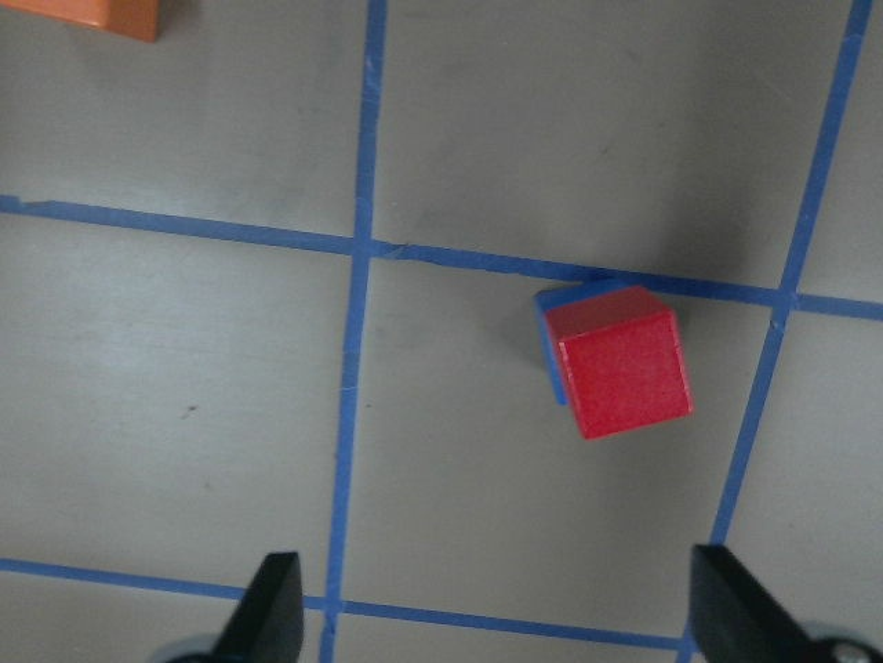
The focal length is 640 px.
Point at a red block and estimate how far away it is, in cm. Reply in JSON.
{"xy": [614, 339], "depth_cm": 26.9}
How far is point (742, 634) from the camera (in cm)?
11.9
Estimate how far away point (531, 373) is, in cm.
37.1
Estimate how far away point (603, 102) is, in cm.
32.9
